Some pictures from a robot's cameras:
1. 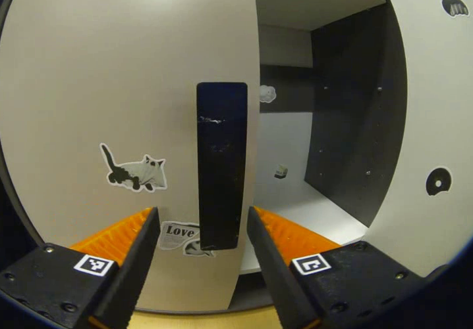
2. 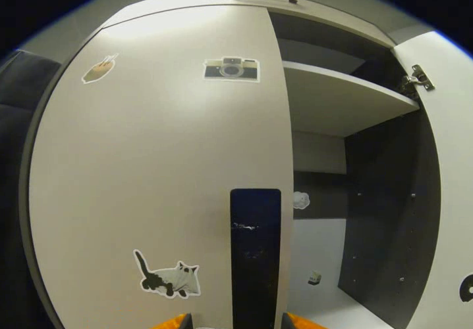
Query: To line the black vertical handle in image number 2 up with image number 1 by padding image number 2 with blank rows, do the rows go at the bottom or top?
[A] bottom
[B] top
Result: [A]
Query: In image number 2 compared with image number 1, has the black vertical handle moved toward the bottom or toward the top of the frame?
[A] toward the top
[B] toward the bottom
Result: [B]
